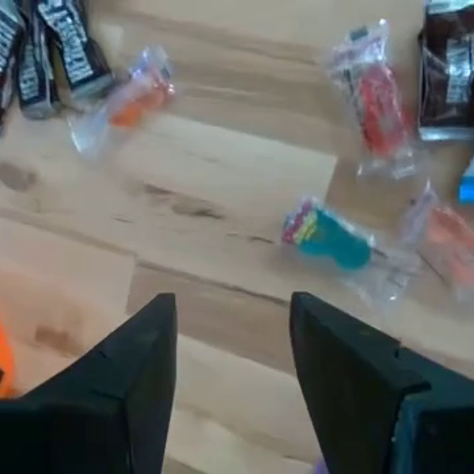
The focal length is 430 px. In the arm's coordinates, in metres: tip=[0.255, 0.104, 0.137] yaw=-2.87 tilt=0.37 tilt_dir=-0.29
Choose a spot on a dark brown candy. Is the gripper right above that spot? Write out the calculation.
Dark brown candy: pixel (452, 38)
Going straight down, the gripper lands at: (296, 231)
Error right in the picture ~ 0.071 m
Error up in the picture ~ 0.098 m
Picture right, in the arm's axes = (cos(yaw), sin(yaw)) = (cos(-2.87), sin(-2.87)) = (-0.963, -0.268)
Picture up, in the arm's axes = (-sin(yaw), cos(yaw)) = (0.268, -0.963)
Move = error right * picture right + error up * picture up = 0.071 * (-0.963, -0.268) + 0.098 * (0.268, -0.963) = (-0.042, -0.113) m
Target = tip + move = (0.255, 0.104) + (-0.042, -0.113) = (0.213, -0.009) m
Length of the move = sqrt((-0.042)**2 + (-0.113)**2) = 0.121 m
Lined up (within 0.02 m)? 0.121 >= 0.02, so no
